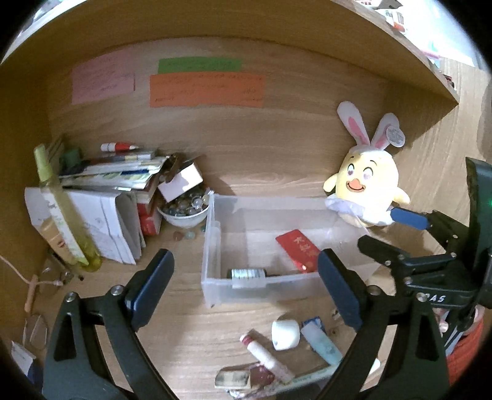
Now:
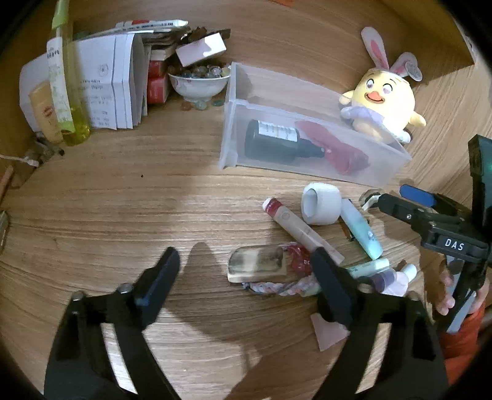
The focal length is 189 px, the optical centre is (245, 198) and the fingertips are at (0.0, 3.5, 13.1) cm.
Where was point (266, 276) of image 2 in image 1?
[238, 388]
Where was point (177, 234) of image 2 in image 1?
[180, 359]
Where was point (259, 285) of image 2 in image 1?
[233, 392]
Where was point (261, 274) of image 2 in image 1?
[235, 387]
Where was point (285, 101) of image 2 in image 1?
[265, 219]
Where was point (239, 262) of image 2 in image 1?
[221, 379]
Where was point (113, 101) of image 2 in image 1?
[115, 245]
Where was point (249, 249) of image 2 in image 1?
[227, 371]
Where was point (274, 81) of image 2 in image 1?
[251, 207]
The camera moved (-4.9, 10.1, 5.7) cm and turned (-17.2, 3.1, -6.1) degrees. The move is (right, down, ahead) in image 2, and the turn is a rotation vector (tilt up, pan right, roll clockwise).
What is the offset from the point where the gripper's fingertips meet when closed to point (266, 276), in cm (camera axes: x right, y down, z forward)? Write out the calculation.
In image 1: (238, 388)
Lens distortion: too large to triangulate
Depth by eye ≈ 11.3 cm
Right of the camera ≈ 1.3 cm
Down from the camera ≈ 4.9 cm
Offset = (right, down, depth) − fingertips = (1.3, 4.9, 11.3) − (0.0, 3.5, 13.1) = (1.3, 1.4, -1.8) cm
If I closed now, would that point be between the fingertips? yes
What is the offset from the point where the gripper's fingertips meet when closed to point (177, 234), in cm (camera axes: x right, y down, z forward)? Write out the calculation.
In image 1: (180, 359)
Lens distortion: too large to triangulate
Depth by eye ≈ 14.3 cm
Right of the camera ≈ -5.5 cm
Down from the camera ≈ 2.8 cm
Offset = (right, down, depth) − fingertips = (-5.5, 2.8, 14.3) − (0.0, 3.5, 13.1) = (-5.5, -0.7, 1.2) cm
If I closed now, would that point be between the fingertips? no
